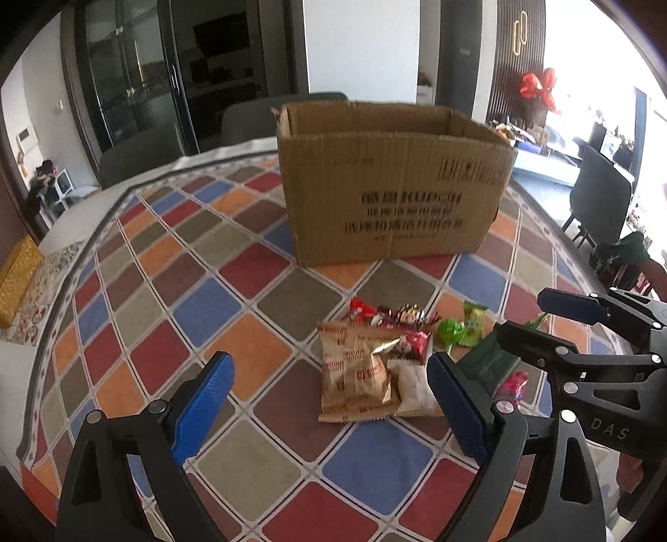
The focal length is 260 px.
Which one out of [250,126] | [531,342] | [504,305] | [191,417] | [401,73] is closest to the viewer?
[191,417]

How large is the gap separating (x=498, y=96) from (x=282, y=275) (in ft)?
8.926

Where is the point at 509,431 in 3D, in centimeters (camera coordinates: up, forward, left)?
(-4.4, 5.3, -5.3)

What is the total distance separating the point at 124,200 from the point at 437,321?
2.331 ft

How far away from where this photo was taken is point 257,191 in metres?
0.405

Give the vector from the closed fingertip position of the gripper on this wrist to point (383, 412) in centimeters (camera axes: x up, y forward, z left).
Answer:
(-6.6, 4.9, -4.1)

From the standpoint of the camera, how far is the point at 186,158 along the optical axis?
22.85 inches

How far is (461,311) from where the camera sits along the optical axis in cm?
24.2

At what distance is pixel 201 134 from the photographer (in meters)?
2.651

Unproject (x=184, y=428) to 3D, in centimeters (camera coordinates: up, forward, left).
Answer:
(-4.6, 6.2, 4.6)

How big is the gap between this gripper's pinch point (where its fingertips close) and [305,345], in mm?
102

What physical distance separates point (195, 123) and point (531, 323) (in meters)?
3.706

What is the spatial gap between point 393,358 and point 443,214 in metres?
0.149

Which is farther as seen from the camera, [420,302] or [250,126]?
[250,126]

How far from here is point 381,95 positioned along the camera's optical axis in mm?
1096

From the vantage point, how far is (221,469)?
0.154m

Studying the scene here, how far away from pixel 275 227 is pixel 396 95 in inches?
50.89

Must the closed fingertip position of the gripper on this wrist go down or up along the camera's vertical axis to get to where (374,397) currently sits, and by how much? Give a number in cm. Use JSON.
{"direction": "down", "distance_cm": 5.1}

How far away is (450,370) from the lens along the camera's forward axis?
8.9cm

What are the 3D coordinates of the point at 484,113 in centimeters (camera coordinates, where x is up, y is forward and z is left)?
(165.6, 174.8, -149.9)

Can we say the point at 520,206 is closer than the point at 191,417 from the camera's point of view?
No

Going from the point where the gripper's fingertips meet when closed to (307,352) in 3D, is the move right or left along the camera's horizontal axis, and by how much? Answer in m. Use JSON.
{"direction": "left", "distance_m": 0.020}

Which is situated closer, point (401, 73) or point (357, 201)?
point (357, 201)

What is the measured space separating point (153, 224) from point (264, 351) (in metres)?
0.346

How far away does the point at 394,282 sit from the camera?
269 millimetres

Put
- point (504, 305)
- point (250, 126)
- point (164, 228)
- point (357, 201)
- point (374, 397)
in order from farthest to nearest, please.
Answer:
point (250, 126), point (164, 228), point (504, 305), point (357, 201), point (374, 397)

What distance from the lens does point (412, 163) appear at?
0.623 ft
